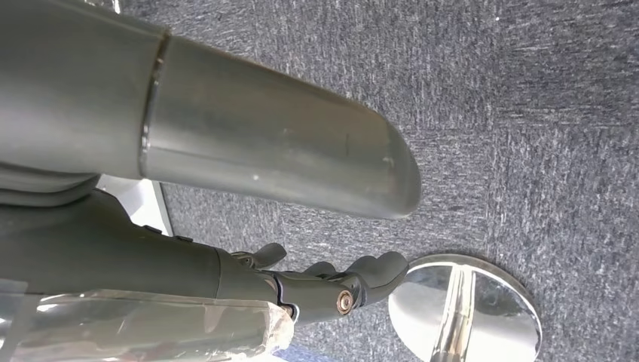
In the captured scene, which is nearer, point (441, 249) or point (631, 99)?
point (631, 99)

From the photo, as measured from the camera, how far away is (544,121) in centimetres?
54.9

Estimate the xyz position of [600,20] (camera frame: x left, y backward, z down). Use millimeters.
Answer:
(-415, -474, -243)

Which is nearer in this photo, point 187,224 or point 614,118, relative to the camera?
point 614,118

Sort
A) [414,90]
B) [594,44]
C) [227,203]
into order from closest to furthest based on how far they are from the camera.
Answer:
[594,44] → [414,90] → [227,203]

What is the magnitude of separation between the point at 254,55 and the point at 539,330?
85.6cm

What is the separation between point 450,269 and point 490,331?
16.4 cm

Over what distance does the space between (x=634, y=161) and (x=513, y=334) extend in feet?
1.318

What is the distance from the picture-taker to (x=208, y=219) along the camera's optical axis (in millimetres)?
1052

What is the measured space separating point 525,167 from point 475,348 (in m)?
0.428

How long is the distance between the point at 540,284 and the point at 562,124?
0.326 metres

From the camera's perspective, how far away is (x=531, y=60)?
0.527 metres

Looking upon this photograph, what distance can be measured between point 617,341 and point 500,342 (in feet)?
0.658

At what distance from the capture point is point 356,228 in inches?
31.78

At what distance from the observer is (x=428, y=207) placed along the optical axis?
70.1 cm

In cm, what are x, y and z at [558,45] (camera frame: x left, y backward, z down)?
(-37.8, -50.5, -22.0)

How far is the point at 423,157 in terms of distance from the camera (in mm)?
668

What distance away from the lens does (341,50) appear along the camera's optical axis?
665mm

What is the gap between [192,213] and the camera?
1077 millimetres

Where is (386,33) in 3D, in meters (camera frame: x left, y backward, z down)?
(-0.129, -0.614, -0.289)

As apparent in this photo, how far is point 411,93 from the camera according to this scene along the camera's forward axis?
2.072 ft

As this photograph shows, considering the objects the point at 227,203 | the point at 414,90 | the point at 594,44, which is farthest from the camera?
the point at 227,203
